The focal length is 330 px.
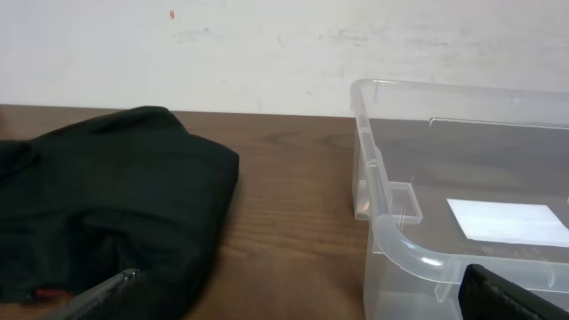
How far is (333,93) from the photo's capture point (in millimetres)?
596

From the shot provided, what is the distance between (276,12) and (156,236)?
1.377 ft

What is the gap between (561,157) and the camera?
1.236 ft

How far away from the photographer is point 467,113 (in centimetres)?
36.6

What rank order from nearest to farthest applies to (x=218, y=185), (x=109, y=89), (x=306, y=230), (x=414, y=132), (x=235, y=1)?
(x=218, y=185)
(x=306, y=230)
(x=414, y=132)
(x=235, y=1)
(x=109, y=89)

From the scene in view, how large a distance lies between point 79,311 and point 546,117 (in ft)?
1.488

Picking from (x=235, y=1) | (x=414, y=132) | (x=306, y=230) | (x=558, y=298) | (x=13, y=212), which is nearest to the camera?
(x=558, y=298)

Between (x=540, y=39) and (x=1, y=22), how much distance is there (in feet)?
2.968

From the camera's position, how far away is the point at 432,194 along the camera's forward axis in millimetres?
396

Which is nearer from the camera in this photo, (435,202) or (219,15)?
(435,202)

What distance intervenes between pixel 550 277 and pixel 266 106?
52.1cm

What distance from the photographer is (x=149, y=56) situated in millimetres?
579

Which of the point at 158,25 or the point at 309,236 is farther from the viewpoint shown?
the point at 158,25

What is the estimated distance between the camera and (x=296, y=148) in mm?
507

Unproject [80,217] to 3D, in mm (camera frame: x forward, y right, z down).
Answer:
(254, -156, 44)

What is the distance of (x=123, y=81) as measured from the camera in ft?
1.976

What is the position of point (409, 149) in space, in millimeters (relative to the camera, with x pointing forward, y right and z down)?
(393, 152, -12)

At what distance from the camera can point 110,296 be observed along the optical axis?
0.081 metres

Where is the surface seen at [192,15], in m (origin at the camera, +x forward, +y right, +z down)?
(0.543, -0.150, -0.235)

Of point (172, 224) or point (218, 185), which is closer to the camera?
point (172, 224)

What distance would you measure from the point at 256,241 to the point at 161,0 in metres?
0.428

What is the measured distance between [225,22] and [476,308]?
552 mm

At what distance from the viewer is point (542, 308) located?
0.209 ft
